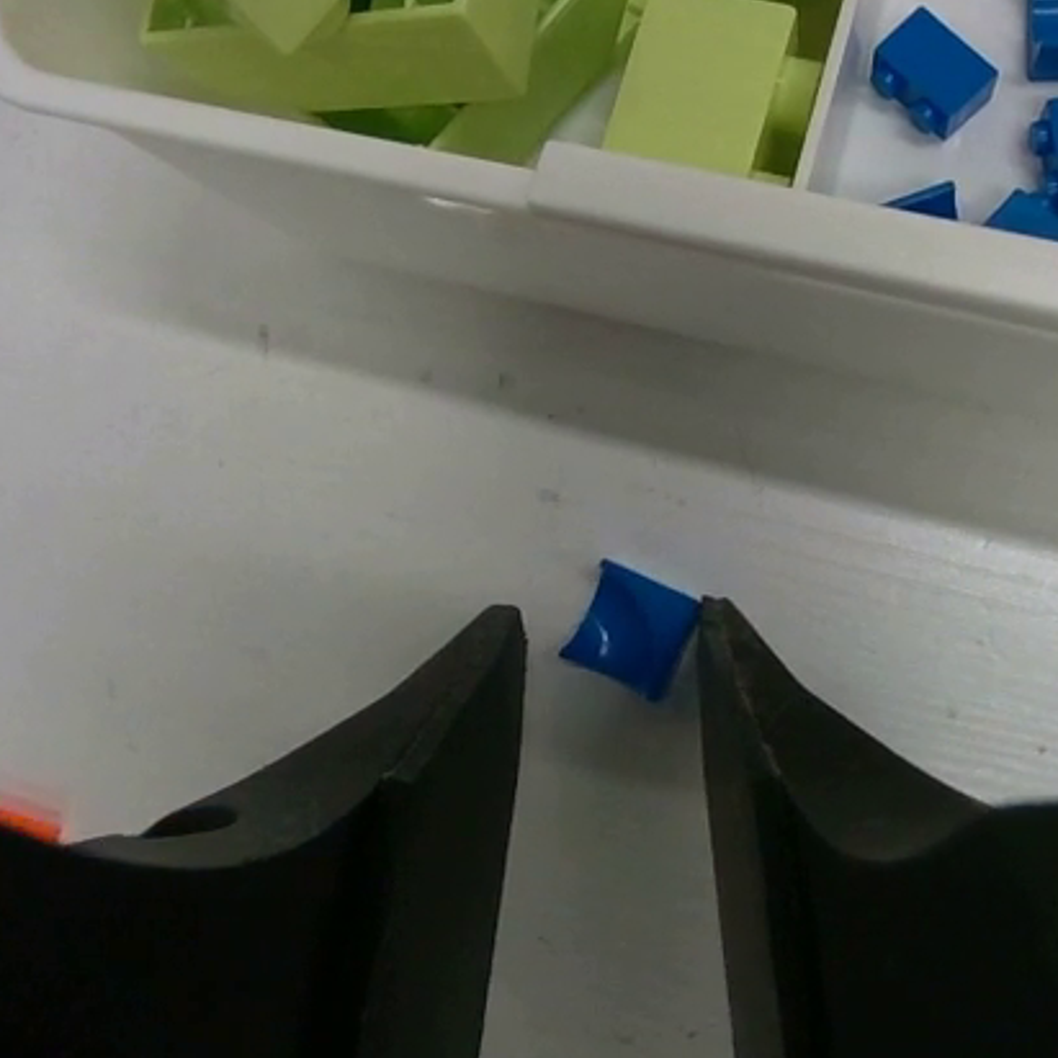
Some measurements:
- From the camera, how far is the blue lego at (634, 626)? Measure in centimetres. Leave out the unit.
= 15.2
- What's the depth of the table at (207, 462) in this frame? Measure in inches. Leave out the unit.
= 6.7
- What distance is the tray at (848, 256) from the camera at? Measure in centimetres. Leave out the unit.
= 9.3
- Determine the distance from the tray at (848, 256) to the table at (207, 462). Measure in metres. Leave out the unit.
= 0.121
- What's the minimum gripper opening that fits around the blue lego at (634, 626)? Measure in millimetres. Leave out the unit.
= 16
